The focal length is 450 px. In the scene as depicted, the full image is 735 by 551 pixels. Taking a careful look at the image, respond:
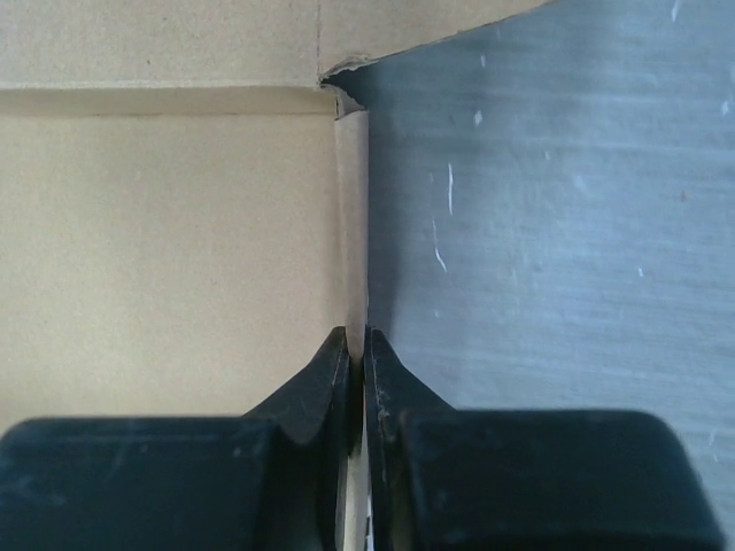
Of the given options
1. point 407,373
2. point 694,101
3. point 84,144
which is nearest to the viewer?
point 407,373

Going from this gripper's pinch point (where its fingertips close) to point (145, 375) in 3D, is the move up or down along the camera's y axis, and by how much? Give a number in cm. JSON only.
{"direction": "down", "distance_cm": 2.6}

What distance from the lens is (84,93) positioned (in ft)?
0.518

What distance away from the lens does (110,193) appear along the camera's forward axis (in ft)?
0.569

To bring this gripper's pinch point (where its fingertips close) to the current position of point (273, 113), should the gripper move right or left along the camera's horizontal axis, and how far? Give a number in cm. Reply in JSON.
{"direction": "left", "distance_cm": 2.8}

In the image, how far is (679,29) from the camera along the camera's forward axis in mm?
134

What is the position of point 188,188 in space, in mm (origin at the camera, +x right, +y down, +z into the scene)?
(-65, -34, 169)

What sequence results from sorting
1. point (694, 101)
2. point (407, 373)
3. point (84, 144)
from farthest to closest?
point (84, 144) > point (694, 101) > point (407, 373)

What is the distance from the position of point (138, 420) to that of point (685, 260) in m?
0.182

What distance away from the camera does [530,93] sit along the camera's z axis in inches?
5.71

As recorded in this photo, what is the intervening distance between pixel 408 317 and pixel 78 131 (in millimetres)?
143

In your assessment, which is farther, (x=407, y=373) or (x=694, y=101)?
(x=694, y=101)

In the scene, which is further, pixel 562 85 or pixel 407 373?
pixel 562 85

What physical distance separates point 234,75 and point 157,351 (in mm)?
121

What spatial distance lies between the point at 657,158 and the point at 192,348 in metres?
0.191

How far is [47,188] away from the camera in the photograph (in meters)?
0.175

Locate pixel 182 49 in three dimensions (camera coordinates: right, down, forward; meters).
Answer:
(-0.060, -0.077, 0.149)

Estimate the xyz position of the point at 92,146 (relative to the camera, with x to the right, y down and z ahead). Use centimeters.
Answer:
(-10.1, -5.0, 16.7)

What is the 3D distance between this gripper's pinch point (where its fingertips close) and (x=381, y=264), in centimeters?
3.5

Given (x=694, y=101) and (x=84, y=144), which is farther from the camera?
(x=84, y=144)

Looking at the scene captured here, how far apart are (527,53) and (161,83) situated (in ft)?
0.399

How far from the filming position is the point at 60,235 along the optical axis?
0.601 ft

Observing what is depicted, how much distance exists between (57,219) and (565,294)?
0.662 feet

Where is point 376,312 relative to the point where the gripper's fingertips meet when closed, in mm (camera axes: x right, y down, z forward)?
(8, -5, 31)

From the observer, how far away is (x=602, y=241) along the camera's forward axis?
0.160 metres

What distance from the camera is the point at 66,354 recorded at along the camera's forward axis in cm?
20.6

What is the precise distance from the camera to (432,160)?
0.157m
